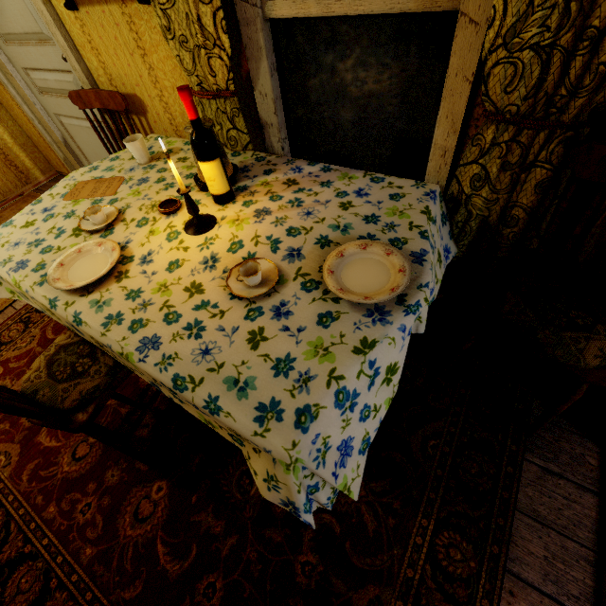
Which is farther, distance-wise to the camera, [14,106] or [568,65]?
[14,106]

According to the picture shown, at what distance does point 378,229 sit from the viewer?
3.99 ft

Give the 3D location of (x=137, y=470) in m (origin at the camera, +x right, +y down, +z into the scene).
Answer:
(-0.87, 0.88, 1.60)

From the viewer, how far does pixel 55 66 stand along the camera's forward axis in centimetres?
245

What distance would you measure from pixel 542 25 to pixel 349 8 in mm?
709

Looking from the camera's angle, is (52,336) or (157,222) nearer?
(157,222)

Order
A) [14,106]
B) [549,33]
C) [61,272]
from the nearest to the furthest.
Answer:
[549,33] < [61,272] < [14,106]

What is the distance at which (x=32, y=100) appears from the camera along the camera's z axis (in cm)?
295

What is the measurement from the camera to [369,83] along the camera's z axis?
4.56ft

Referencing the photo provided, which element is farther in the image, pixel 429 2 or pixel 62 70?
pixel 62 70

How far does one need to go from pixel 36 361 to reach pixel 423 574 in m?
1.88

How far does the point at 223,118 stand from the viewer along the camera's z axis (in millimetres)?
1684

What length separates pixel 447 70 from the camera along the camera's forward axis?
1165 millimetres

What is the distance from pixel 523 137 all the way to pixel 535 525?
61.1 inches

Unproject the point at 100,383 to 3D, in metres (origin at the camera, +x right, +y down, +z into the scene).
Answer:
(-0.84, 0.34, 1.26)

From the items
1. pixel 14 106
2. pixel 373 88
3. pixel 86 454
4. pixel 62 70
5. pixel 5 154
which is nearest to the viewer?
pixel 373 88

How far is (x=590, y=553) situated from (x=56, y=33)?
4.03m

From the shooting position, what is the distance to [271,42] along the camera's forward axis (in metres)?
1.47

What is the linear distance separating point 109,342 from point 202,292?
357 millimetres

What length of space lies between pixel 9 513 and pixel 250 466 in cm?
156

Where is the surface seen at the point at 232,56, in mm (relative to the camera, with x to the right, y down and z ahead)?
(-365, -1275, 1566)

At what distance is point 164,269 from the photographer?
1.23m

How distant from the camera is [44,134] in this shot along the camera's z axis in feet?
10.6
